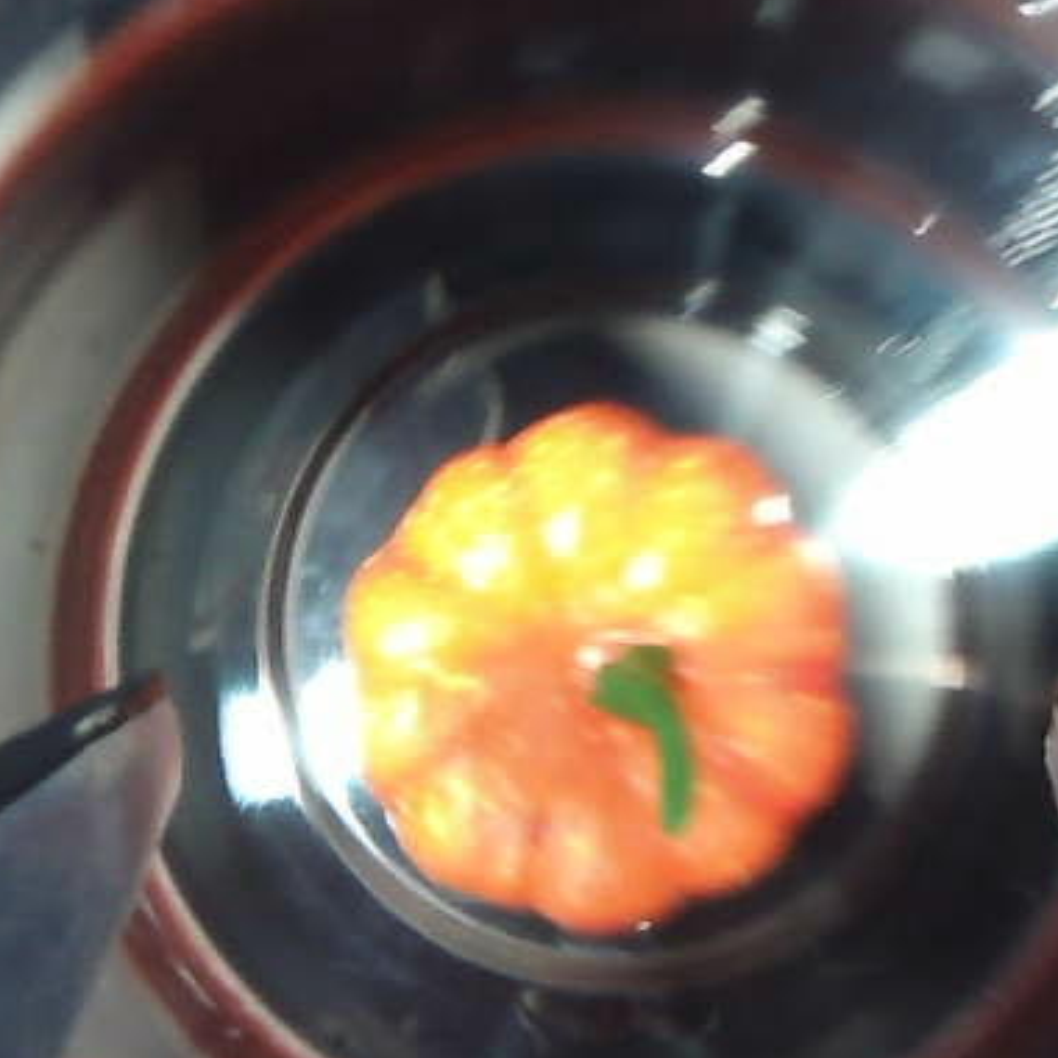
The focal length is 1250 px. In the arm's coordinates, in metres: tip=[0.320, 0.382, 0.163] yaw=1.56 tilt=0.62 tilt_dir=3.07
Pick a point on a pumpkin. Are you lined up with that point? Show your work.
Pumpkin: pixel (597, 666)
Where the gripper would land if lowered straight down: (597, 729)
Gap right in the image ≈ -0.001 m
Gap up in the image ≈ 0.009 m
Image right, in the arm's axes = (cos(yaw), sin(yaw)) = (cos(1.56), sin(1.56)) = (0.011, 1.000)
Image up, in the arm's axes = (-sin(yaw), cos(yaw)) = (-1.000, 0.011)
Move = gap right × image right + gap up × image up = -0.001 × (0.011, 1.000) + 0.009 × (-1.000, 0.011) = (-0.009, -0.001) m
New position = tip + move = (0.320, 0.382) + (-0.009, -0.001) = (0.311, 0.381) m
Length of the move = √((-0.009)² + (-0.001)²) = 0.009 m
Lined up (within 0.02 m)? 0.009 < 0.02, so yes
